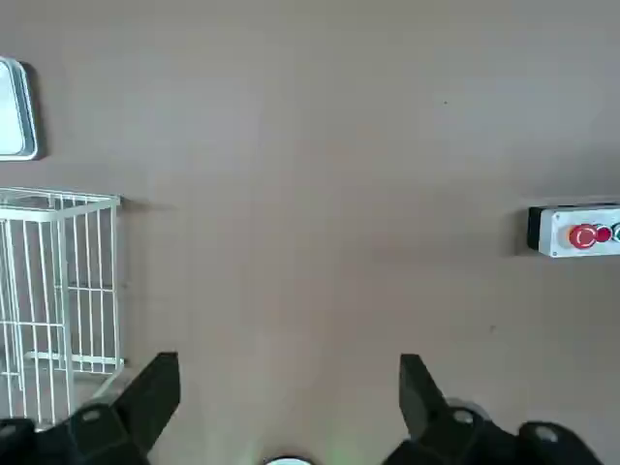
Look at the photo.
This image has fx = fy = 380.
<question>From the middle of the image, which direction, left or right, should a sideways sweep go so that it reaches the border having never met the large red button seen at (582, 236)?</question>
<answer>left</answer>
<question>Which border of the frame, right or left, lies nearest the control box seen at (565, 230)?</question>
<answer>right</answer>
